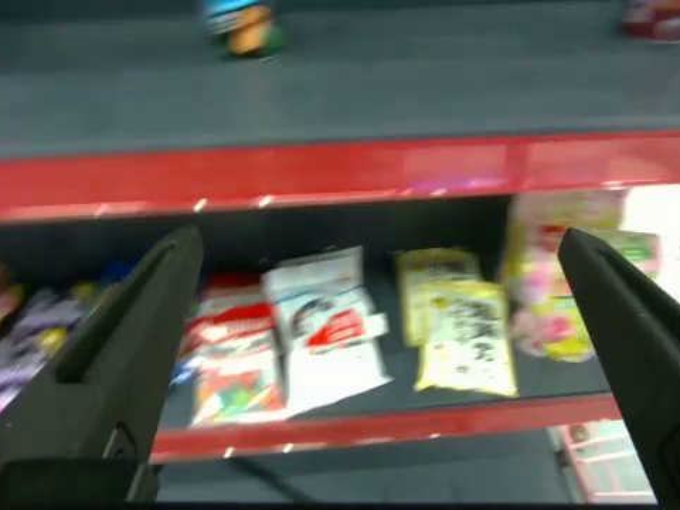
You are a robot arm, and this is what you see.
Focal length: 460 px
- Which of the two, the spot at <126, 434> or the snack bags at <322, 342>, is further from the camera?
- My answer is the snack bags at <322, 342>.
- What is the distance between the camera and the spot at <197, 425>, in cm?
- Roughly 60.0 cm from the viewpoint.
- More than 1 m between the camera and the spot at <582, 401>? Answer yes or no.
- No
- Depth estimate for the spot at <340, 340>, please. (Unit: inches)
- It's roughly 25.5 in from the lens.
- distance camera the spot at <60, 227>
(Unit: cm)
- That's 72.0 cm.
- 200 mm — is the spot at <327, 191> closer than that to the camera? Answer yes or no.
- No
